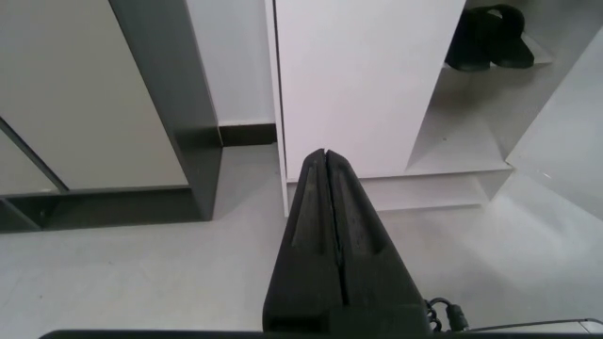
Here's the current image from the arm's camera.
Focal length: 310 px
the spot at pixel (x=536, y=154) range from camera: 638 mm.
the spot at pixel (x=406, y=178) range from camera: 814 mm.
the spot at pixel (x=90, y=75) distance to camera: 456 mm.
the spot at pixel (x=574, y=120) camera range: 558 mm.
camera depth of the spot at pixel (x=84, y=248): 736 mm.
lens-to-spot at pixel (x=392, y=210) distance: 806 mm.
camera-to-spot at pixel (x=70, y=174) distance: 611 mm.
